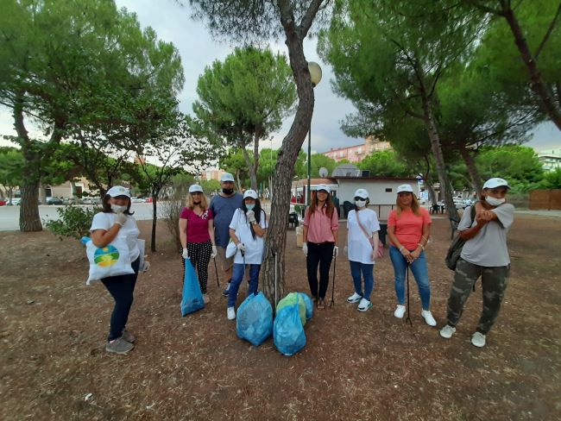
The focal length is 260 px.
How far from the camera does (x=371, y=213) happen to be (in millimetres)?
3275

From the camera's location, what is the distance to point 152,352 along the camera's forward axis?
2.52 m

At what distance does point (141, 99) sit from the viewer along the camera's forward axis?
17.5ft

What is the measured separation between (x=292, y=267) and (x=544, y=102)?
6132mm

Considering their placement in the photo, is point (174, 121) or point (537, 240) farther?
point (537, 240)

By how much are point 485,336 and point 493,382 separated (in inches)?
24.5

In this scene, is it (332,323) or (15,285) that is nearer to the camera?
(332,323)

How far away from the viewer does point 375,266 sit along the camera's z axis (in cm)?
553

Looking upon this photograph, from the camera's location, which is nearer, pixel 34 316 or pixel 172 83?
pixel 34 316

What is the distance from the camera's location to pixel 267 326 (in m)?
2.58

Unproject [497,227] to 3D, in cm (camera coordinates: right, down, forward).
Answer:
(205, 16, 241)

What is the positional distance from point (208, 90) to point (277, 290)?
545 inches

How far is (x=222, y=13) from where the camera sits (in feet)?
14.5

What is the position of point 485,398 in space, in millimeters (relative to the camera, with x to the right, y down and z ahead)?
(1559, 1428, 1940)

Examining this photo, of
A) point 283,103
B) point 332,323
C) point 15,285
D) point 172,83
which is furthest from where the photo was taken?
point 283,103

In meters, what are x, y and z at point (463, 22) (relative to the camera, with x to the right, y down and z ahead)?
(4.16, -4.28, 5.81)

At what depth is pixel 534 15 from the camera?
583cm

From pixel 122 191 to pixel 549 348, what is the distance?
451 cm

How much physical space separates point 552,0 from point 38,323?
36.0ft

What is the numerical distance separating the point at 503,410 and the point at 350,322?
1.44 m

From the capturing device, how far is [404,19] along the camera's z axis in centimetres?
572

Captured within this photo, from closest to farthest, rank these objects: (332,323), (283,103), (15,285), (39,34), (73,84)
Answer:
1. (332,323)
2. (15,285)
3. (73,84)
4. (39,34)
5. (283,103)

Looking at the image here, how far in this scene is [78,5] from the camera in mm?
7641
